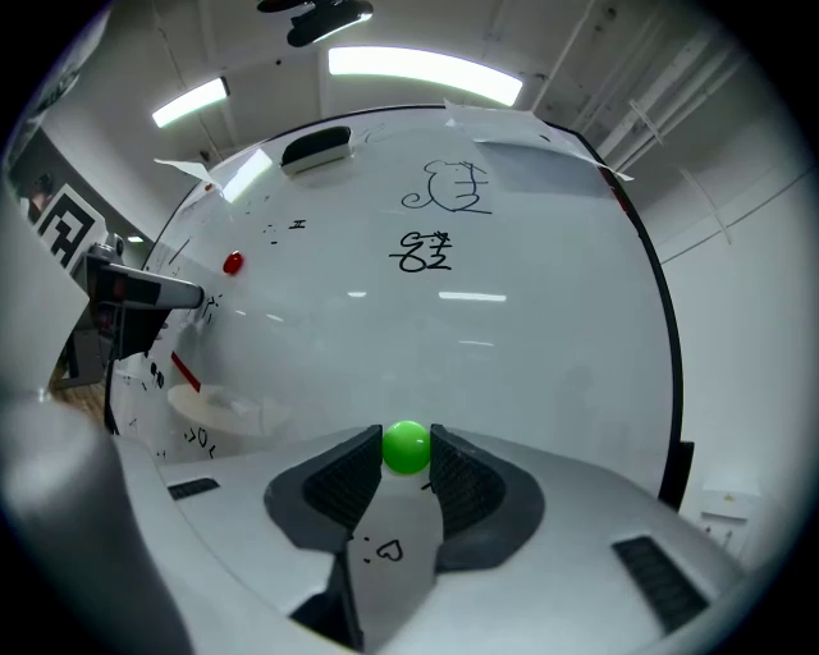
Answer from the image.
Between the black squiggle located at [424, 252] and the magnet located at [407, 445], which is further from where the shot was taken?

the black squiggle

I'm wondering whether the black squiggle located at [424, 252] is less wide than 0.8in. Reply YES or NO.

NO

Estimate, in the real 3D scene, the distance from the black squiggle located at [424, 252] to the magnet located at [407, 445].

5.5in

